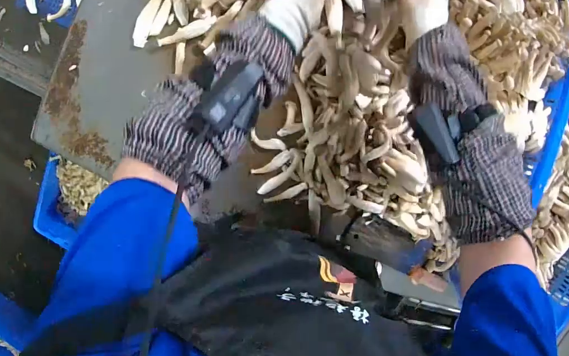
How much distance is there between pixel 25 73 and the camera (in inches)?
24.20

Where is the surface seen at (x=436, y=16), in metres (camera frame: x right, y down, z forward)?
(0.183, -0.187, 0.345)

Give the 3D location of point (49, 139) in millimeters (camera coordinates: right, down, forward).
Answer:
(-420, -58, 504)

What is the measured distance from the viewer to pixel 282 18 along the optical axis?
349 millimetres

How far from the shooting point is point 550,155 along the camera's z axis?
45.5 centimetres

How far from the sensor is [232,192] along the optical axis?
1.893 feet

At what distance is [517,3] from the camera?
15.40 inches

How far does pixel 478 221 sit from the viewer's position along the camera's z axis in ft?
1.05

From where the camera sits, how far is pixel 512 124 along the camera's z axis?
1.575ft

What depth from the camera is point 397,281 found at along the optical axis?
0.67 meters

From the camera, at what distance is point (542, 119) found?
1.513 ft
